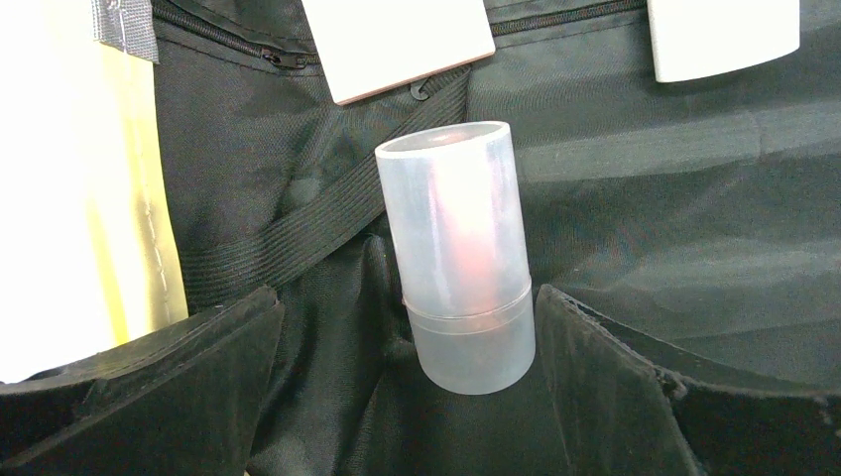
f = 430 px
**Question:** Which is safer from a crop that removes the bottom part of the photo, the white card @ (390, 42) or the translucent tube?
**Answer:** the white card

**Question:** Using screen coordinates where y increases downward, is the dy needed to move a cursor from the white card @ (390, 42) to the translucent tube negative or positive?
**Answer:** positive

